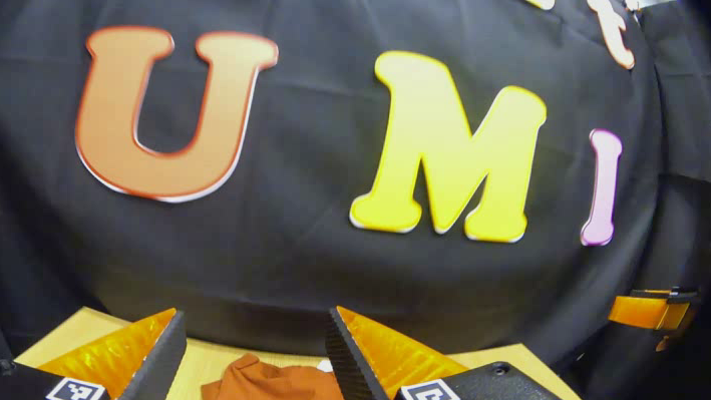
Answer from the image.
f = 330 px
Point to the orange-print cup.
I don't see an orange-print cup.

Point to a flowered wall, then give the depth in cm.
There isn't a flowered wall in this view.

